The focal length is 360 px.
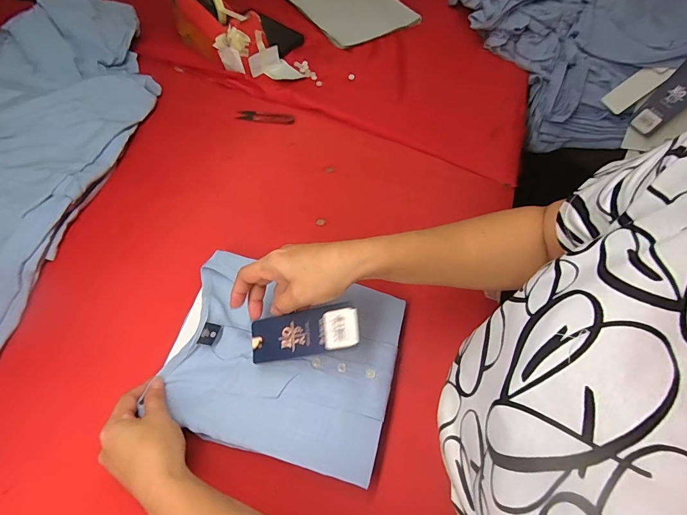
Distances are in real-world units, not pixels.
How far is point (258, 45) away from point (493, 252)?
577 millimetres

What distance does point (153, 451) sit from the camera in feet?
1.055

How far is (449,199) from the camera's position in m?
0.550

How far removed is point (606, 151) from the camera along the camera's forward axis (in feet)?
2.377

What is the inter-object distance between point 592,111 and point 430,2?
15.89 inches

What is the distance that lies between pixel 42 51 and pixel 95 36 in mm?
86

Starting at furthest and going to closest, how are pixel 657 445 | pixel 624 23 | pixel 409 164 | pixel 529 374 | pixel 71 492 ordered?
pixel 624 23, pixel 409 164, pixel 71 492, pixel 529 374, pixel 657 445

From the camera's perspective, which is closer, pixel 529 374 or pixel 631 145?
pixel 529 374

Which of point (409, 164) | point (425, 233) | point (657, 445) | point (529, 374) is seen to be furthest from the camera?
point (409, 164)

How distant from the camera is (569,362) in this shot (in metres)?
0.221

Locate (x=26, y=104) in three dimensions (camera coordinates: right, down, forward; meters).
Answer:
(-0.490, -0.237, 0.562)

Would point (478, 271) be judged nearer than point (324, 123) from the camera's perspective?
Yes

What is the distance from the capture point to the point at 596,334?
21.2 centimetres

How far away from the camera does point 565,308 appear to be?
0.753 ft

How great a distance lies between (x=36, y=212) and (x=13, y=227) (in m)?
0.033

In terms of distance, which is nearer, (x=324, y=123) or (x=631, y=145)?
(x=324, y=123)

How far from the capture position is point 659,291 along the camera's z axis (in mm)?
190

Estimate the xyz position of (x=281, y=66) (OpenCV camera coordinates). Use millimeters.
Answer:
(-118, -367, 696)

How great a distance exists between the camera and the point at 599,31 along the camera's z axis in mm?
646

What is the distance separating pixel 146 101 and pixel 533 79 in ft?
2.301

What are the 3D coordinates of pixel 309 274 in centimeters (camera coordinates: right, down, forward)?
(-3.1, 1.5, 32.5)

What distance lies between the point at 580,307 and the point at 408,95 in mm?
523

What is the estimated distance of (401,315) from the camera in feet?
1.450
